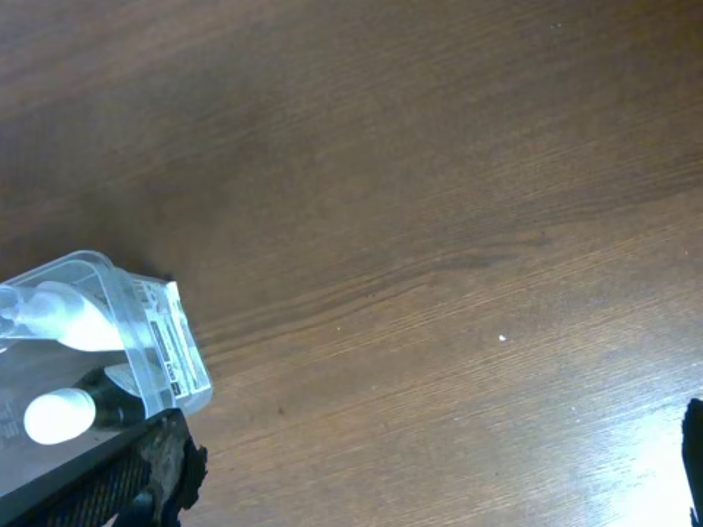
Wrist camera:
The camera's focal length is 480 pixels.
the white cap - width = 1.2 inches
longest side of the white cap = 1.7 inches
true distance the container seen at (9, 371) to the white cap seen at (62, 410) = 7.0 inches
